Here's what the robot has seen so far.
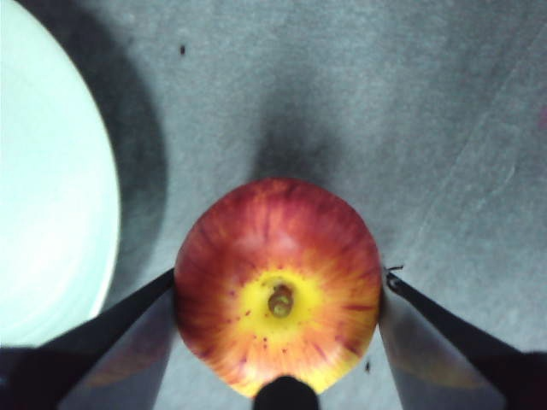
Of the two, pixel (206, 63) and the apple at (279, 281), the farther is pixel (206, 63).
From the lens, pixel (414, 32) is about one hundred sixty-five millimetres away.
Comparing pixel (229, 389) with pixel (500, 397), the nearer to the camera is pixel (500, 397).
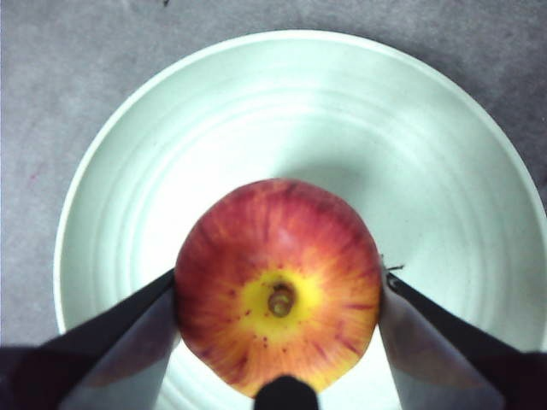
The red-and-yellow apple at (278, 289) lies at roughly one hundred seven millimetres from the camera.
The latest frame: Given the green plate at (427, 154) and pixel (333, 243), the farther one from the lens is the green plate at (427, 154).
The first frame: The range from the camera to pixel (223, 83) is one hundred seventy-three millimetres.
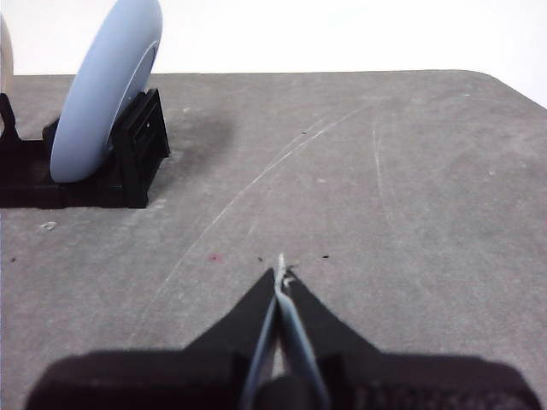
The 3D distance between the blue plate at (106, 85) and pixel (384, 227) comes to two hundred fifty-two millimetres.
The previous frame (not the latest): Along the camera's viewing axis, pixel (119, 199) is one hundred seventy-seven millimetres out.
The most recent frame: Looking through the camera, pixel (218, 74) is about seven hundred twenty-eight millimetres away.
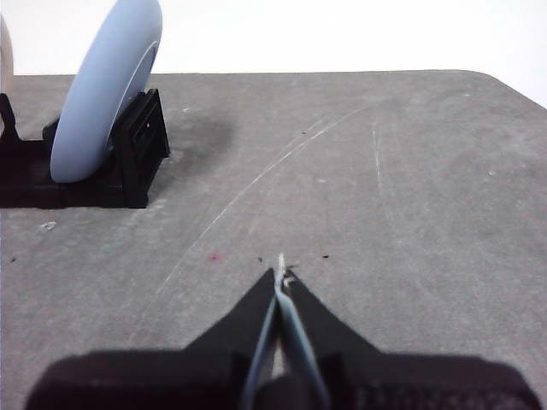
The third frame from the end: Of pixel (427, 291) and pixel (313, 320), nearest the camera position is pixel (313, 320).
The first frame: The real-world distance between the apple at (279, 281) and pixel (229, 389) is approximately one hundred eight millimetres.
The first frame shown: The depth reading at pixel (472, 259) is one hundred seventy-two millimetres.
